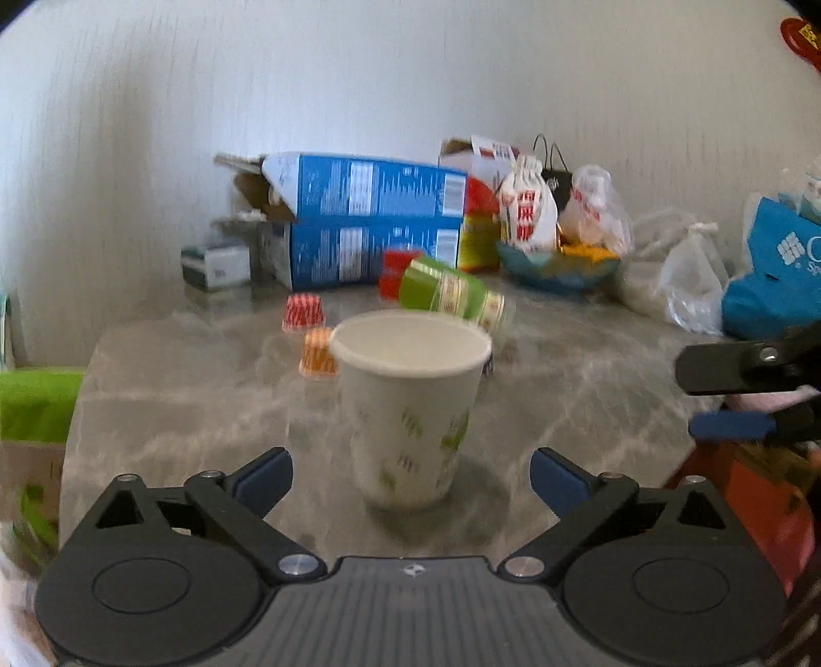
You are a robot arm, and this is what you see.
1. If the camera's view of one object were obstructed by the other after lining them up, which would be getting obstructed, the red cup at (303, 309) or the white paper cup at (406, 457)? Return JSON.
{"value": "the red cup"}
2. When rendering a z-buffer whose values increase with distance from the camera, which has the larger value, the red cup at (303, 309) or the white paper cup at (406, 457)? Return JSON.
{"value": "the red cup"}
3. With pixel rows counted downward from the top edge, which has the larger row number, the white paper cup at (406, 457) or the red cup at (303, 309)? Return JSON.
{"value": "the white paper cup"}
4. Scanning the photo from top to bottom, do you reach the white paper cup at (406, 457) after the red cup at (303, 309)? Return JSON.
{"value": "yes"}
